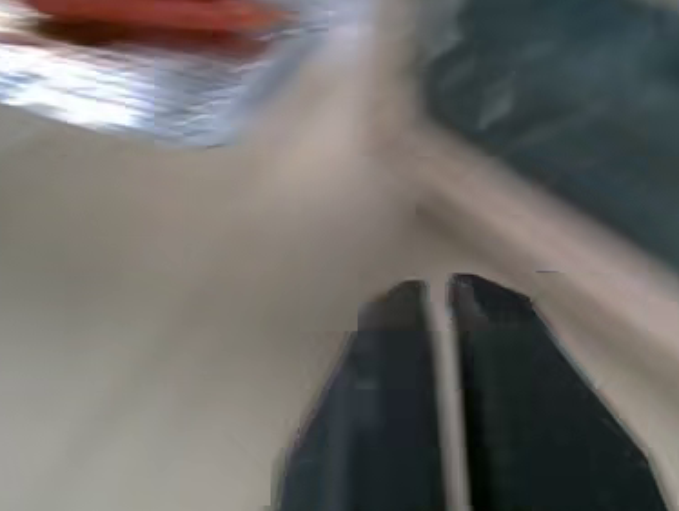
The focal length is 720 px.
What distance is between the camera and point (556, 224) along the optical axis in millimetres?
283

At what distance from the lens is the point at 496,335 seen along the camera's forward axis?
0.244ft

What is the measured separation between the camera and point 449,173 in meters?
0.31

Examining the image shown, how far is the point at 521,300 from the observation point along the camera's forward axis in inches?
3.25

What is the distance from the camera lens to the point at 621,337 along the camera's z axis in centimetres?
26.1

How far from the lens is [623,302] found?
26.0 cm

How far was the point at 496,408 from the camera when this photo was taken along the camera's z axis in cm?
6.6

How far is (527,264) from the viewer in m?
0.29
